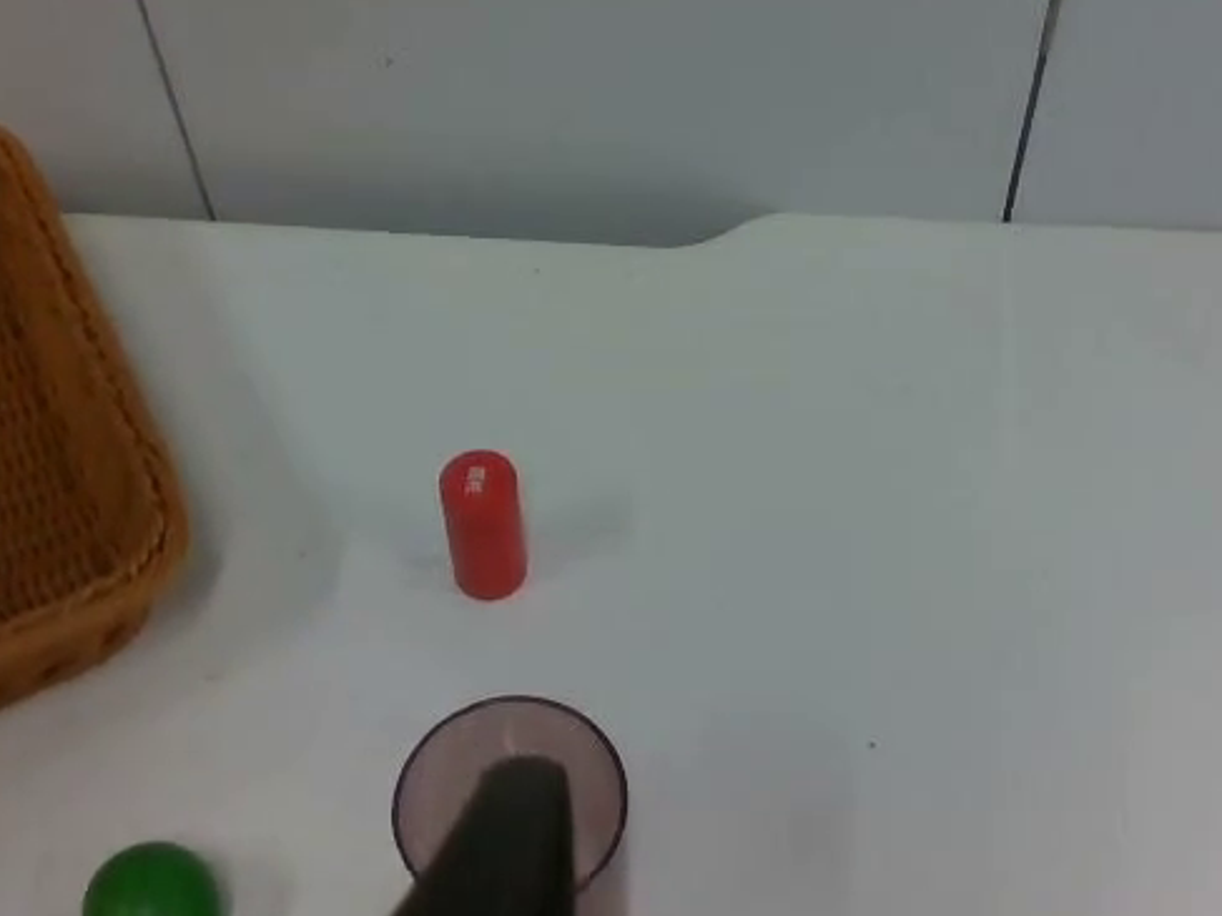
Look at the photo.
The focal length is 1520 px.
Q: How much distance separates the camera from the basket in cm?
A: About 62.6cm.
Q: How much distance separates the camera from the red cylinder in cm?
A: About 56.5cm.
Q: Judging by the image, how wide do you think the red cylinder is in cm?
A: Approximately 2.8cm.
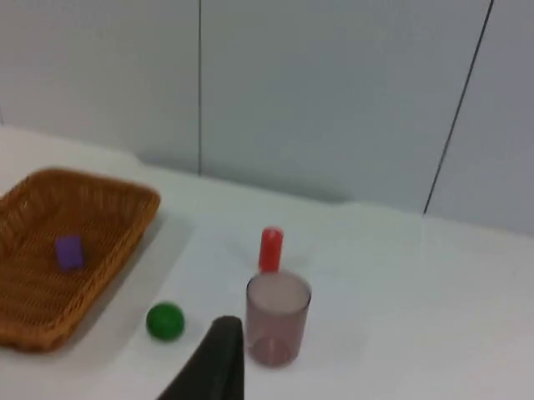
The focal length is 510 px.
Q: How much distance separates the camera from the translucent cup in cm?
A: About 57.1cm.
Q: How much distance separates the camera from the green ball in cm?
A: About 57.0cm.
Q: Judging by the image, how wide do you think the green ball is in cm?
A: Approximately 4.2cm.
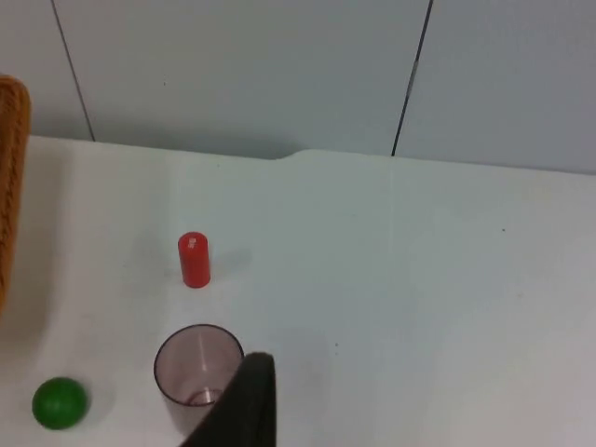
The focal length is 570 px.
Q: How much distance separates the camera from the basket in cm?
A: About 52.1cm.
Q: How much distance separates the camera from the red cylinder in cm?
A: About 55.3cm.
